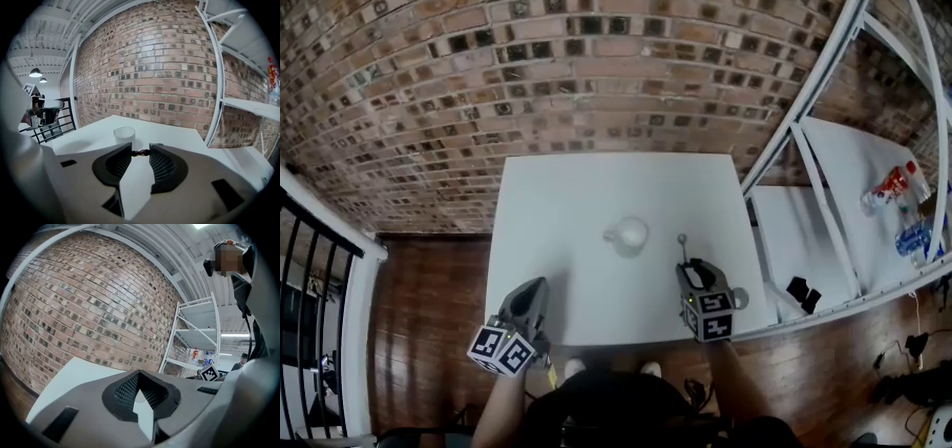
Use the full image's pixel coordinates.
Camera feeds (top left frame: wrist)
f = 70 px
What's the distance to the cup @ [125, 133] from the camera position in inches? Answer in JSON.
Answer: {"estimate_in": 11.1}
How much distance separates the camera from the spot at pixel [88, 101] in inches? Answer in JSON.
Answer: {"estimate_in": 37.4}
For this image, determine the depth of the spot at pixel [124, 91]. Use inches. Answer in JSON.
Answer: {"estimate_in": 24.2}
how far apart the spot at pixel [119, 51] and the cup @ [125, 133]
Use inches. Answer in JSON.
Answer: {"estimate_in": 31.0}
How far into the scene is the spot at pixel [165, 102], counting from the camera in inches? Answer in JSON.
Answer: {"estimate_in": 19.3}
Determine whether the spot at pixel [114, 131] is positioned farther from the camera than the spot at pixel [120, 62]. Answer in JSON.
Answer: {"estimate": false}
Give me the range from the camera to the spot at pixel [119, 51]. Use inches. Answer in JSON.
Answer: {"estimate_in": 21.2}
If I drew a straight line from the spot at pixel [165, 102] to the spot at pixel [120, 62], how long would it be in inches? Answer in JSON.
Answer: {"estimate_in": 22.9}
